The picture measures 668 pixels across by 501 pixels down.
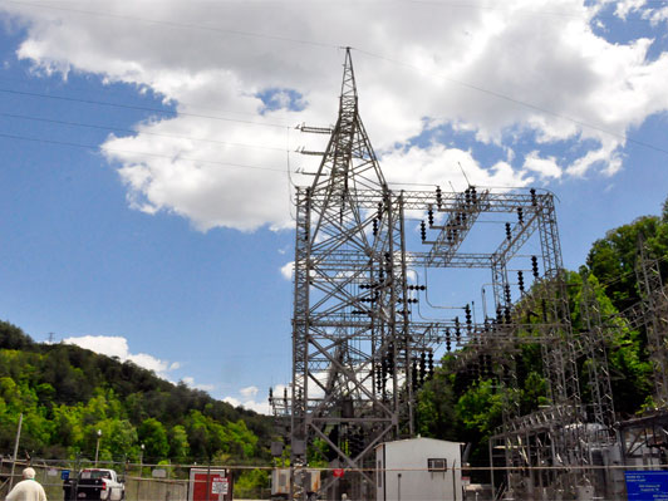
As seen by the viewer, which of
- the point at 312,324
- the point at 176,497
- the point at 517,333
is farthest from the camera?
the point at 517,333

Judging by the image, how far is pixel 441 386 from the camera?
74.5 m

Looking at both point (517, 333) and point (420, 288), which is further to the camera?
point (517, 333)

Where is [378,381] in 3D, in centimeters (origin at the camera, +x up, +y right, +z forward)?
(-753, 257, 3638)

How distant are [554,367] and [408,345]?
8.83 m

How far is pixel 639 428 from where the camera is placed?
101ft

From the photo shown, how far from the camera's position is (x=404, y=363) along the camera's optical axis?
34956 mm

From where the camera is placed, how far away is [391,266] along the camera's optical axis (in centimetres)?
3551

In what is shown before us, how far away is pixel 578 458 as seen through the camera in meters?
32.2

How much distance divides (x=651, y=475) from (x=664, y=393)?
51.6 ft

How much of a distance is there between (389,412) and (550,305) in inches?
498

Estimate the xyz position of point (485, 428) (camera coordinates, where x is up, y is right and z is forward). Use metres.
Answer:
(-16.83, 14.27, 59.68)

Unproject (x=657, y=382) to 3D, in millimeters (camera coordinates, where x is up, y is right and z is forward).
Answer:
(-6663, 16333, 32058)

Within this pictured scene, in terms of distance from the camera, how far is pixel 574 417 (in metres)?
33.7

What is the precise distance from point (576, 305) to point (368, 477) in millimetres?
31316

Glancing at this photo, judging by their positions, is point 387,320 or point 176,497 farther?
point 387,320

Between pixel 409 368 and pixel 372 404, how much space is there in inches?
161

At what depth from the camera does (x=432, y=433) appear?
68445mm

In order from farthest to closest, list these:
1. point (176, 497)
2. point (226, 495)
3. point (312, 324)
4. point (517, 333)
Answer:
1. point (517, 333)
2. point (312, 324)
3. point (176, 497)
4. point (226, 495)

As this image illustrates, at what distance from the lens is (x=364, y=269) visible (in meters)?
37.3

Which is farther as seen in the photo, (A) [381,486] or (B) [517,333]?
(B) [517,333]

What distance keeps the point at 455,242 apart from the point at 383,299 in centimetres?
612

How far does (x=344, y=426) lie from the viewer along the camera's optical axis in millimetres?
41855
